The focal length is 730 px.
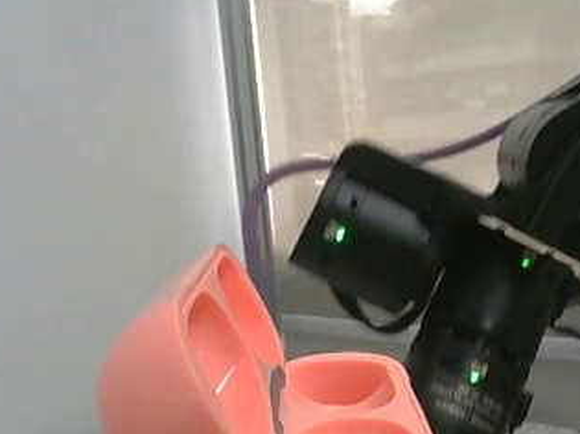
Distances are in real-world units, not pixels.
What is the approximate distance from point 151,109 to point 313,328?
38.2 cm

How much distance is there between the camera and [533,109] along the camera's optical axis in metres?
0.348

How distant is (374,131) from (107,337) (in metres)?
0.418

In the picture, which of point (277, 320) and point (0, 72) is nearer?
point (0, 72)

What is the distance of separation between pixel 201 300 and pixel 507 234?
25.5 cm

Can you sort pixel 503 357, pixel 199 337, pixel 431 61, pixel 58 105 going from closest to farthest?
1. pixel 199 337
2. pixel 503 357
3. pixel 58 105
4. pixel 431 61

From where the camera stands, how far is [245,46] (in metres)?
0.983

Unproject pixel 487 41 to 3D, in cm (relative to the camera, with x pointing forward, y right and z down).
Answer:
(84.4, 22.9, -20.2)

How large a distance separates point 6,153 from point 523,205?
597 millimetres

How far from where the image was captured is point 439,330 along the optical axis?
0.321m

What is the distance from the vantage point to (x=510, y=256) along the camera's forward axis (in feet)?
1.044

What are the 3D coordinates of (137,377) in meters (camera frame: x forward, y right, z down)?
(0.074, -0.016, 0.017)

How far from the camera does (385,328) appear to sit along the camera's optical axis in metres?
0.340

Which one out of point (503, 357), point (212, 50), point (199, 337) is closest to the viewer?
point (199, 337)

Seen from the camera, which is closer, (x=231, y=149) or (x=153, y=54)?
(x=153, y=54)

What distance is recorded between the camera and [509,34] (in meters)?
0.828

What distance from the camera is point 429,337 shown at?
0.323 meters

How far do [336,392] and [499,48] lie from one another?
80.4 centimetres

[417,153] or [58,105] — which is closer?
[58,105]

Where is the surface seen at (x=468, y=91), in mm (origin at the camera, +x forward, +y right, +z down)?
(867, 214, -149)

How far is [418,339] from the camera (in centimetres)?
33.0

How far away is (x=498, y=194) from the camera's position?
0.344 meters

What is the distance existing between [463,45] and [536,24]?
8.8cm
